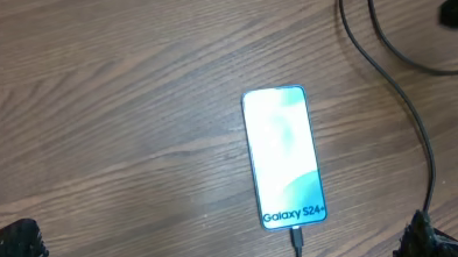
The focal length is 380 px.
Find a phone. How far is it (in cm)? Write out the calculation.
Pixel: (290, 198)
Endpoints: (272, 88), (295, 225)
Size in pixels = √((295 - 272)² + (225 - 88)²) = 139 px
Real size ≈ 15.7 cm
Depth = focal length × real size / size in pixels = 380 × 15.7 / 139 = 42.9 cm
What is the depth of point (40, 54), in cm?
44.0
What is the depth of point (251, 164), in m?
0.437
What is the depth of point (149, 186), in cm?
42.3
